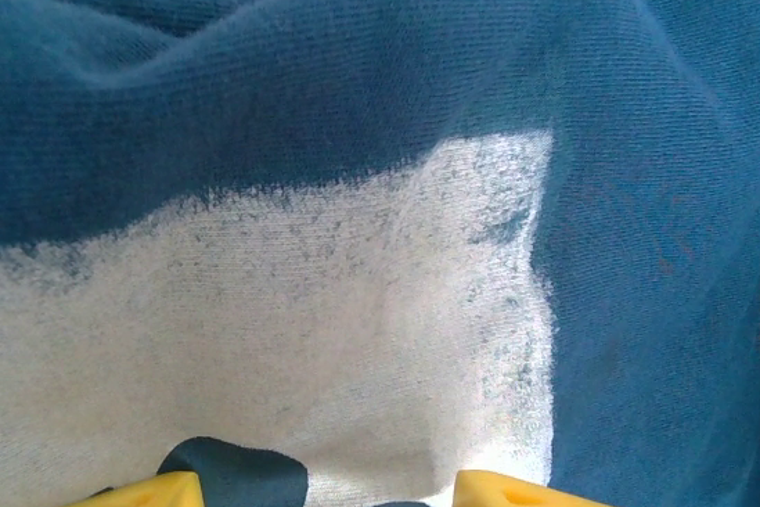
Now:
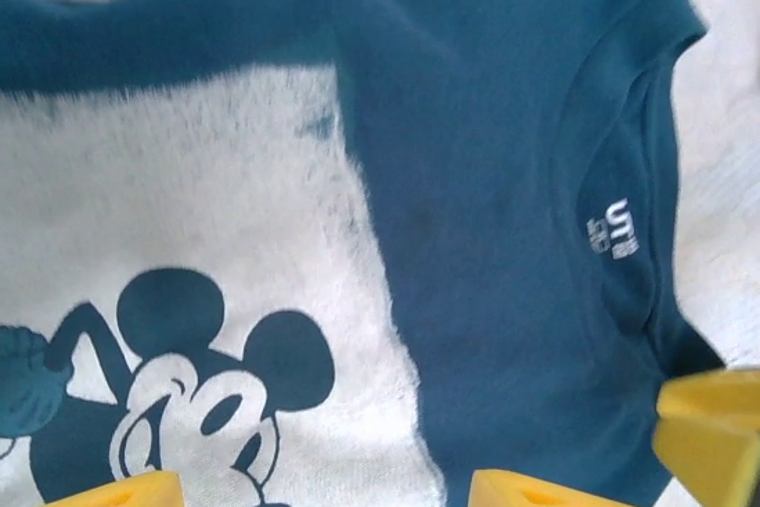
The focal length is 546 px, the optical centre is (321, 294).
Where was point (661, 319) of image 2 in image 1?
out of view
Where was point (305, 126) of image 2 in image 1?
[486, 227]
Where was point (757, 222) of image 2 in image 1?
out of view
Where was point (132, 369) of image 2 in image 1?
out of view
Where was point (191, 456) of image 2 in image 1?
out of view
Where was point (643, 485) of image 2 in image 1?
out of view
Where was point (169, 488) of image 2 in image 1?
on the gripper
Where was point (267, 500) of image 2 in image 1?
out of view
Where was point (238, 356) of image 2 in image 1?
out of view
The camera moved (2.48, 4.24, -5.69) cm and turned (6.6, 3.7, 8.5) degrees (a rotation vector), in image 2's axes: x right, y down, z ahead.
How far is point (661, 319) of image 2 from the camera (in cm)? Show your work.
Match in image 1: out of view, so can't triangulate
Depth by eye: about 25.3 cm
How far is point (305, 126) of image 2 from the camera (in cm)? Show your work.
Match in image 1: (486, 227)
Lens distortion: small
With the camera's turn undone = (486, 227) rotated by (-6.6, -3.7, -8.5) degrees = (440, 270)
Disparity in y = 270 - 126 = 144 px
Pixels from centre = 270 - 294 = -24 px
Depth = (focal length * move down - pixels from centre * move ahead) / disparity = (546 * 4.24 - (-24) * (-5.69)) / 144 = (2315.04 - 136.56) / 144 = 2178.48 / 144 = 15.1 cm
